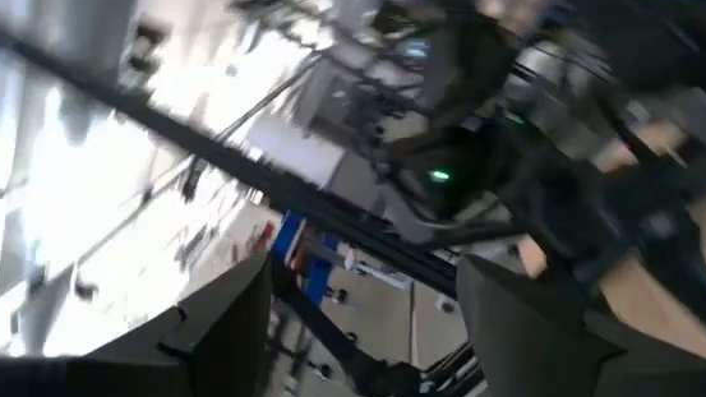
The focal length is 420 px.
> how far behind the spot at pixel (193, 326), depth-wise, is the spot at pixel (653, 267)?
0.22 metres
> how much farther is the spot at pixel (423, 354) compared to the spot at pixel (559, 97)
0.44 metres
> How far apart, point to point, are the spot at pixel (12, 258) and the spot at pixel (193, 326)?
3.35 metres
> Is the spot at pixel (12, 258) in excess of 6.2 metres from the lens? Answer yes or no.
no
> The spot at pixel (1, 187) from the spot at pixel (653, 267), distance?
2.85 metres
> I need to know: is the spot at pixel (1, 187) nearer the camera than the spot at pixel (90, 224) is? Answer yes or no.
yes
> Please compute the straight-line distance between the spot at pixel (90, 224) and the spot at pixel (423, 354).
2.76 metres
